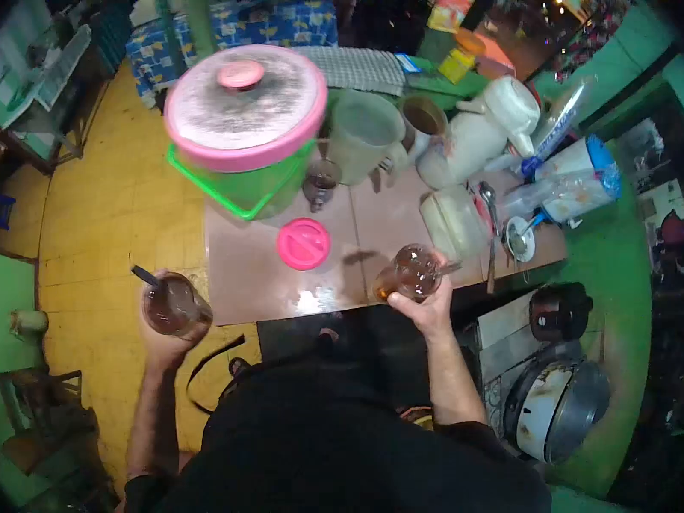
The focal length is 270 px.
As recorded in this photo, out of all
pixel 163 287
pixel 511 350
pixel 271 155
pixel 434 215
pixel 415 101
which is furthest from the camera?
pixel 511 350

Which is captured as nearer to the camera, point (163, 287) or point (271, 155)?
point (163, 287)

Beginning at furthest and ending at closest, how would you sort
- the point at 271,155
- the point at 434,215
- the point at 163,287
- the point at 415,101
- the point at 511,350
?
1. the point at 511,350
2. the point at 434,215
3. the point at 415,101
4. the point at 271,155
5. the point at 163,287

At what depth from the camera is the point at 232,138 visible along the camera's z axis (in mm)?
308

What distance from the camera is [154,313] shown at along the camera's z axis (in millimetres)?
253

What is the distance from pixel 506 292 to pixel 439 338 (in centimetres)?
138.6

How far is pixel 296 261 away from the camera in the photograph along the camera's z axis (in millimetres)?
622

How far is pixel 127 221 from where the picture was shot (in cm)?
128.2

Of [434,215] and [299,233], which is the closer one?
[299,233]

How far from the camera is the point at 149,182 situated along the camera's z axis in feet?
4.44

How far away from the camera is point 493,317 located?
98.1cm

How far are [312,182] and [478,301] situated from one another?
1.42 meters

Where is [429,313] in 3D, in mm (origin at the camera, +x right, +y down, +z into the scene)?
(128, 83, 364)

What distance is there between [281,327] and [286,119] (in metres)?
1.13

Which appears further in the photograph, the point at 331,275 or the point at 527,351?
the point at 527,351

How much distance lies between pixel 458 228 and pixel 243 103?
0.61 metres

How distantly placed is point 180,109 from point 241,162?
0.476 ft

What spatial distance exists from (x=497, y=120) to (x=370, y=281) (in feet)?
1.66

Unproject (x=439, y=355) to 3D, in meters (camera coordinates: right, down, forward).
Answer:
(0.155, 0.156, 0.379)

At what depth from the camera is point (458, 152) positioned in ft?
1.97

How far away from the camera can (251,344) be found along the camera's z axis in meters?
1.30

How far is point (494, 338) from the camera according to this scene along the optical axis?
97.0cm

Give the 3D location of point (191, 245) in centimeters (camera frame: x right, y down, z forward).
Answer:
(-85.6, -6.1, 133.7)
